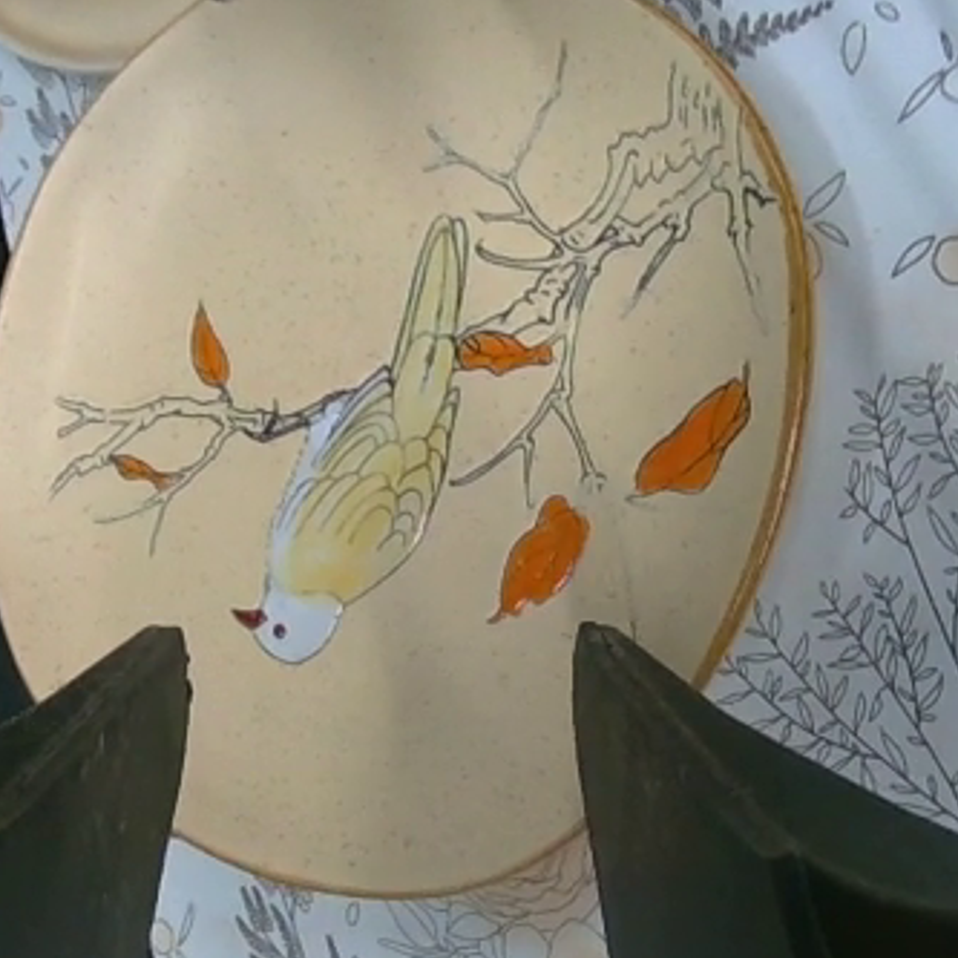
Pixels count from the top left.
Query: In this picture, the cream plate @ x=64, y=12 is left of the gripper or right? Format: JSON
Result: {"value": "left"}
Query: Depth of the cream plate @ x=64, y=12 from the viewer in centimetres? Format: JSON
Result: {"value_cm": 29.9}
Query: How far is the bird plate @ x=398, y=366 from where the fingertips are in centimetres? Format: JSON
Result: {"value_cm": 11.2}
